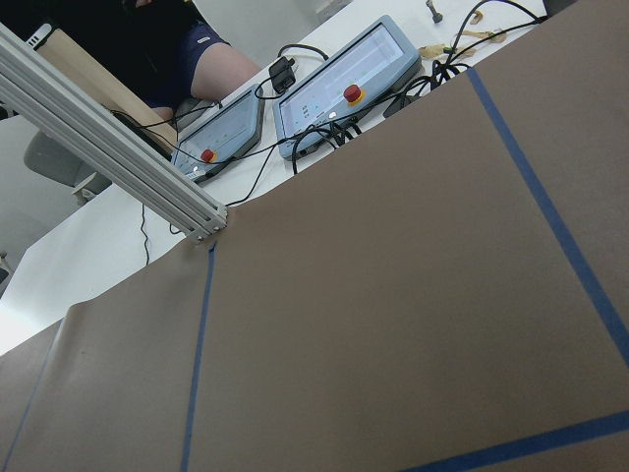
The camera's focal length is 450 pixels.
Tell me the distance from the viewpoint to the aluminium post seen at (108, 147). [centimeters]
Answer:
~54.1 cm.
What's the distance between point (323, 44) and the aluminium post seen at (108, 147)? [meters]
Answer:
~0.680 m.
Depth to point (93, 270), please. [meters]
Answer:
~1.162 m.
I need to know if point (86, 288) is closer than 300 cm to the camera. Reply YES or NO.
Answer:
YES.
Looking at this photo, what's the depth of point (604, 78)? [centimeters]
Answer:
~40.0 cm.
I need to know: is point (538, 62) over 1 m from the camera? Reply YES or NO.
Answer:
NO.
